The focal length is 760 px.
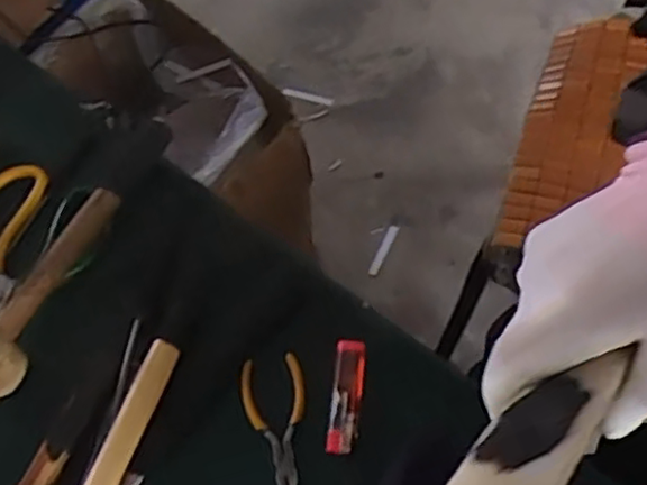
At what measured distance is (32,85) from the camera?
0.742m

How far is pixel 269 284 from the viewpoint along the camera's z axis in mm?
611

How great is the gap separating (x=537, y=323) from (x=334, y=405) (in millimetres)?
283

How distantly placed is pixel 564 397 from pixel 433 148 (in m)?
1.313

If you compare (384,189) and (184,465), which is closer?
(184,465)

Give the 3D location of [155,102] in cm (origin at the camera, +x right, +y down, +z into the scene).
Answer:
(-28.9, -24.0, 128.8)

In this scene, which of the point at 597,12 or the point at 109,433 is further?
the point at 597,12

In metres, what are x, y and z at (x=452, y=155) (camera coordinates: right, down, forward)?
(0.267, -0.182, 1.582)

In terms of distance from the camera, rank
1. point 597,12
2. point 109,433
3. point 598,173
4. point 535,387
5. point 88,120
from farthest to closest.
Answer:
point 597,12, point 598,173, point 88,120, point 109,433, point 535,387

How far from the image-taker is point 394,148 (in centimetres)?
160.1

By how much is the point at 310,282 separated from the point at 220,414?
12.5cm

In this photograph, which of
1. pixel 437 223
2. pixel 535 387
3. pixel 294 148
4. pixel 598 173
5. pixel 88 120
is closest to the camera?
pixel 535 387

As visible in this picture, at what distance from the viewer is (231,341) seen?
1.945ft

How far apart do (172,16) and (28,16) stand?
226 mm

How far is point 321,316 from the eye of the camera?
0.604 metres

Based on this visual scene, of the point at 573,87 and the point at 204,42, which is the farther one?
the point at 204,42

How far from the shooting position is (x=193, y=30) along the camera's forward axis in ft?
3.732

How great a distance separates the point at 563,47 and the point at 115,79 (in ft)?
2.303

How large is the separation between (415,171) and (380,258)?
21.4 centimetres

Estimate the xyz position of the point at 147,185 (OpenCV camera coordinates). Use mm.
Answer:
(-156, -50, 668)

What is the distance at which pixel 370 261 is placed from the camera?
1476 mm

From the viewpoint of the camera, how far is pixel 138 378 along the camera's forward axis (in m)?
0.572

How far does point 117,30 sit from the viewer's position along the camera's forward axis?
3.934 feet
